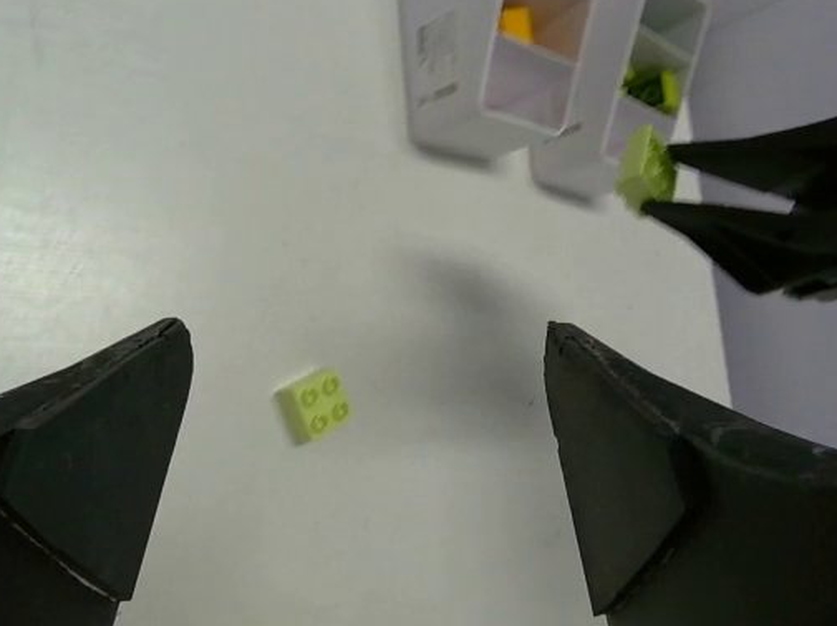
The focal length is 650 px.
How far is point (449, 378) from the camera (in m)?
0.465
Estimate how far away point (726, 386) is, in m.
0.730
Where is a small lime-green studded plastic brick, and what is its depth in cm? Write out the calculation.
Position in the image: (314, 404)
Opposite edges: (286, 417), (344, 394)
Span in the image = √((344 - 286)² + (417 - 394)²) = 62 px
Real span ≈ 3.6 cm
Distance from the camera = focal length × real span / span in the image = 650 × 3.6 / 62 = 37.7 cm
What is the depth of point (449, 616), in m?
0.423
